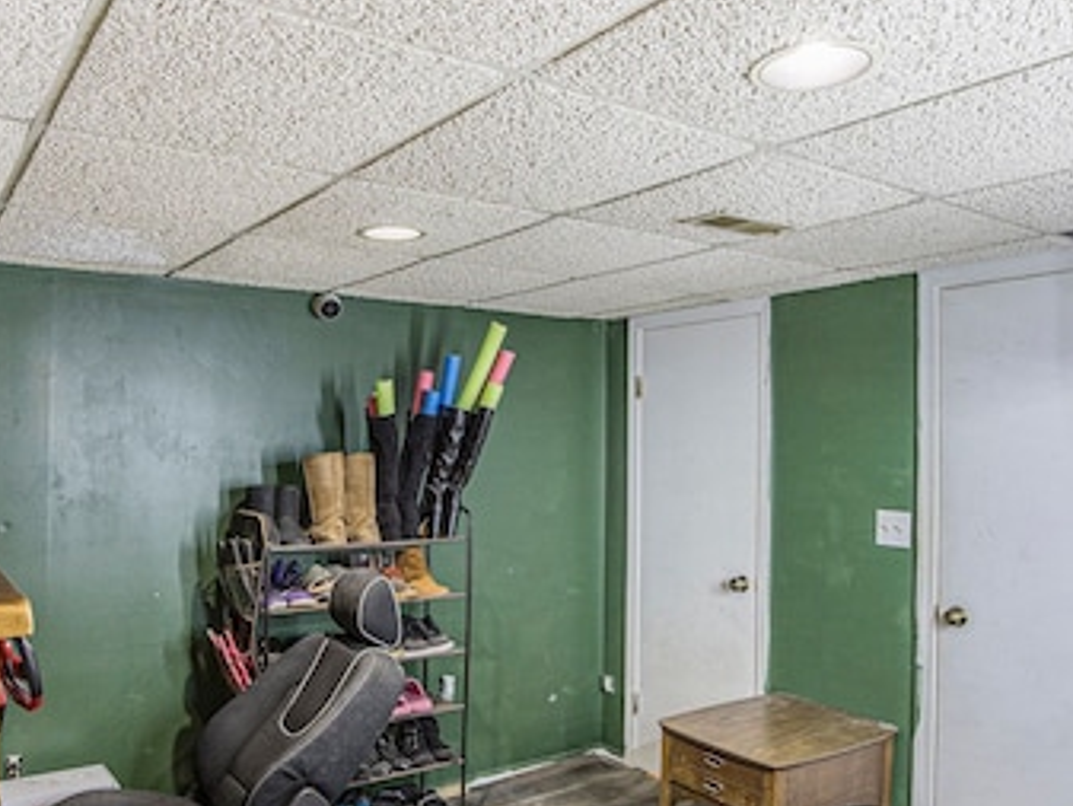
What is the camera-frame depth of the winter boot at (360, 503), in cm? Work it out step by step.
Opposite edges: (358, 451), (363, 544)
Real span across the line of sight ≈ 36.7 cm
Span in pixels = sqrt((363 - 358)^2 + (544 - 451)^2) = 93 px
Focal length ≈ 880 px
Distance = focal length * real span / span in pixels = 880 * 36.7 / 93 = 347.3 cm
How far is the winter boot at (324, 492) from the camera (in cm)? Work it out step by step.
Opposite edges: (323, 451), (326, 544)
Real span across the line of sight ≈ 36.2 cm
Span in pixels = sqrt((326 - 323)^2 + (544 - 451)^2) = 93 px
Distance = focal length * real span / span in pixels = 880 * 36.2 / 93 = 342.5 cm
